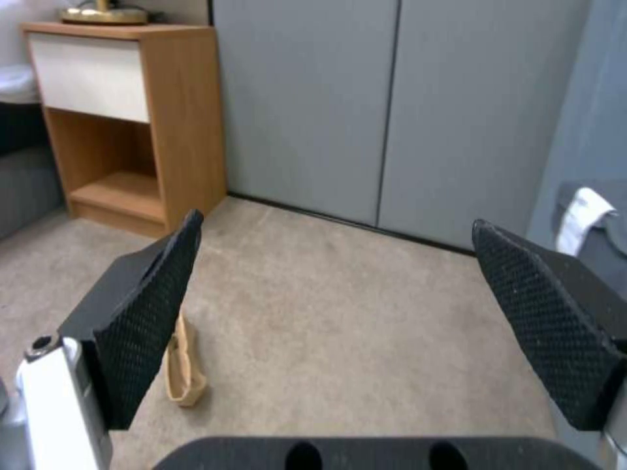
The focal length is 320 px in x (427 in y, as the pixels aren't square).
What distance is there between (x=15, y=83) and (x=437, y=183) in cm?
113.9

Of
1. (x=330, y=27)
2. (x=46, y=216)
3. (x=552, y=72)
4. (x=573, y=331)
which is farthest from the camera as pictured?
(x=46, y=216)

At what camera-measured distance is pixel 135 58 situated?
72.4 cm

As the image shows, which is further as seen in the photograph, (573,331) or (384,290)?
(384,290)

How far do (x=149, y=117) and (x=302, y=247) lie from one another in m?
0.468

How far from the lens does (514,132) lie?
77.5cm

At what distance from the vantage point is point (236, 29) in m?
0.941

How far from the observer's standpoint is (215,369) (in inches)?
23.99

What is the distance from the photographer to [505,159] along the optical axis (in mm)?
802

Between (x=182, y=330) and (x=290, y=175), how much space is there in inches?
22.08

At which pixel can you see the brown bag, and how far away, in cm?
[183, 365], 54.9 cm

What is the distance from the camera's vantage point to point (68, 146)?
0.951 metres

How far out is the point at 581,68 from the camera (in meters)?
0.619

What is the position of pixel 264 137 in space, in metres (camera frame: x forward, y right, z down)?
(1.029, -0.160, -0.251)

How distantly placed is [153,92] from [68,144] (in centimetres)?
40.4

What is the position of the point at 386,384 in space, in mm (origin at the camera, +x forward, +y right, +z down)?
(592, 135, 201)

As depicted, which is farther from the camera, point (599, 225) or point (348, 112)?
point (348, 112)

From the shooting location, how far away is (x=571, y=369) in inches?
3.05
